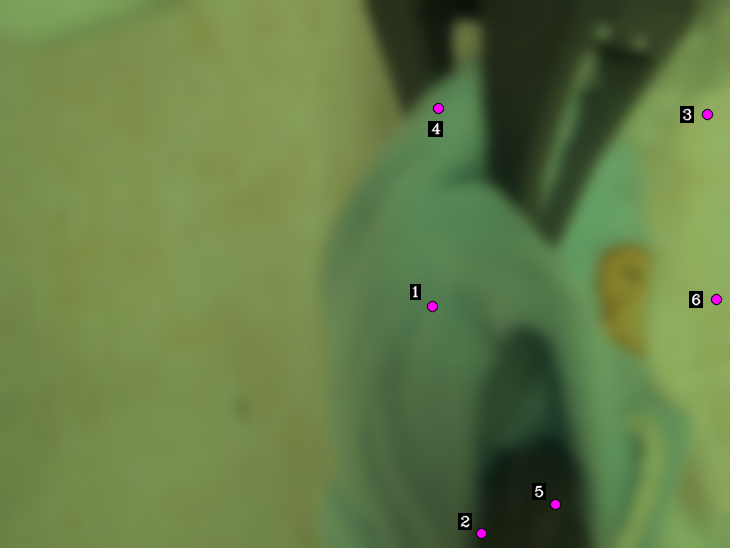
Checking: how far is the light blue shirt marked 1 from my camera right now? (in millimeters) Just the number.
99
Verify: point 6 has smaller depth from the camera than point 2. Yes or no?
No
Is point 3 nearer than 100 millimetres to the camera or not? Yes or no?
No
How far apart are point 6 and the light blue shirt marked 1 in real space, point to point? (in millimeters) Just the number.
194
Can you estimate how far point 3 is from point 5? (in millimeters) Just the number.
217
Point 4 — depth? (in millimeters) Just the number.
112
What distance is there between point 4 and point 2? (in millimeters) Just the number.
70
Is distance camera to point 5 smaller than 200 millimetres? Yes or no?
Yes
